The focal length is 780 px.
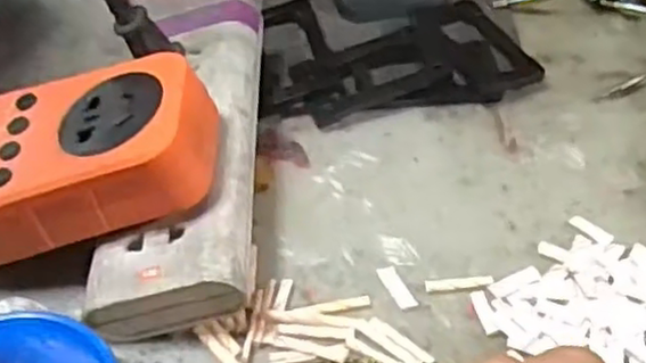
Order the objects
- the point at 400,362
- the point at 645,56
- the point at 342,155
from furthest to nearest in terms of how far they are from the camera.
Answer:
the point at 645,56 → the point at 342,155 → the point at 400,362

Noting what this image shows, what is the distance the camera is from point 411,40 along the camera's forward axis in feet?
1.35

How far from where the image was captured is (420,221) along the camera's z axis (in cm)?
35.2

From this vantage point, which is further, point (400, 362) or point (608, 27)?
point (608, 27)

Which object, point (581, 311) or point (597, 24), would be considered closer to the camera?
point (581, 311)

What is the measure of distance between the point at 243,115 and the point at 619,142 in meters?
0.19

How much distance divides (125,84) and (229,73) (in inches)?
2.35

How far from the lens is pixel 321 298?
32.2cm

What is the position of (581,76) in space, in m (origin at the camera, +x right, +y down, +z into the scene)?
(0.140, -0.057, 0.415)

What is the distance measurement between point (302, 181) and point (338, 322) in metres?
0.08

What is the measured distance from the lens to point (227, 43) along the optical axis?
373 millimetres

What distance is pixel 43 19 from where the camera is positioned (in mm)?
451

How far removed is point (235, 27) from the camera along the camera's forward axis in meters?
0.38

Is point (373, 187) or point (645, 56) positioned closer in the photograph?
point (373, 187)

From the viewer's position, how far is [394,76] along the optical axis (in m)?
0.41

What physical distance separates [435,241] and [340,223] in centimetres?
4.4

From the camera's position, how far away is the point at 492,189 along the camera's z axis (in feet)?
1.19

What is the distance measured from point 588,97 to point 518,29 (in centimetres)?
6.3

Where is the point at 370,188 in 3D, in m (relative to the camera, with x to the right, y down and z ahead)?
(0.022, 0.003, 0.365)

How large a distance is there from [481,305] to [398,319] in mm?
34

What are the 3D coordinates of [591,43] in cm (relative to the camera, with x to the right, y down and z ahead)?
(15.2, -7.8, 43.3)

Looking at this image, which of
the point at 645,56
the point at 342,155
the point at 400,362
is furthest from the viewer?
the point at 645,56

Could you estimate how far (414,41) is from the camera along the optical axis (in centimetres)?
41.1
